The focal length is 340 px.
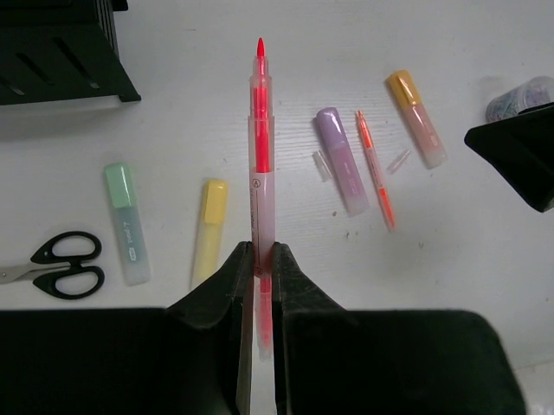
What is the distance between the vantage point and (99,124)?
0.339 m

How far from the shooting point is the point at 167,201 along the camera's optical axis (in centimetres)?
34.4

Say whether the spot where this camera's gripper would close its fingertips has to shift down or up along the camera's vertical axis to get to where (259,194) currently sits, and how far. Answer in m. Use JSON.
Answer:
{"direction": "up", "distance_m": 0.023}

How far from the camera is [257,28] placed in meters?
0.376

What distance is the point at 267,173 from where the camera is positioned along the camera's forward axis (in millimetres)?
130

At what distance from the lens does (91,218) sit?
330mm

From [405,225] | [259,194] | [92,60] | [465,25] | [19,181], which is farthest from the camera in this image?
[465,25]

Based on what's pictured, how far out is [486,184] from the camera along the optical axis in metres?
0.407

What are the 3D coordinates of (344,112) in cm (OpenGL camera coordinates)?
(7.5, 11.3, -38.4)

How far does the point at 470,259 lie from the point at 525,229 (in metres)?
0.085

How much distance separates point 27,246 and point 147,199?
0.388 feet

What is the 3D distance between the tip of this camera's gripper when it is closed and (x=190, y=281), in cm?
21.5

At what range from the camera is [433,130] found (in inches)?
15.26

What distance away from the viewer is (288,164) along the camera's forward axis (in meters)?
0.368

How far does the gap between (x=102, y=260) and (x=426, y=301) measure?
0.347 m

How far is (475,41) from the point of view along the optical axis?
422 millimetres

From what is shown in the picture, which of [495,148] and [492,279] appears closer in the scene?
[495,148]

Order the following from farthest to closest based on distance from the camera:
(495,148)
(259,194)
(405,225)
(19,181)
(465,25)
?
(465,25) → (405,225) → (19,181) → (495,148) → (259,194)

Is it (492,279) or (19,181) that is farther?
(492,279)

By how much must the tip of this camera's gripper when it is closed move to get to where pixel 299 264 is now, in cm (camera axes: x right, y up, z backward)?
(2.8, -3.9, -21.2)

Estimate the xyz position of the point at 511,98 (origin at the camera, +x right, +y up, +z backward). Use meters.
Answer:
(0.266, 0.131, -0.384)

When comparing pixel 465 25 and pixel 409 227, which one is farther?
pixel 465 25

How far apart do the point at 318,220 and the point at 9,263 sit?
30.4cm

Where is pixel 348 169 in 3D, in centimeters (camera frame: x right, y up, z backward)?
(7.4, 4.5, -36.3)

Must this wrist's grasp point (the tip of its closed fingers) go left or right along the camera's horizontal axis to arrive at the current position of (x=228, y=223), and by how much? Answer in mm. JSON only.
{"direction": "left", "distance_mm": 47}

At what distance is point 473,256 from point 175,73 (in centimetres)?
39.5

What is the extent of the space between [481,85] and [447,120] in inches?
2.78
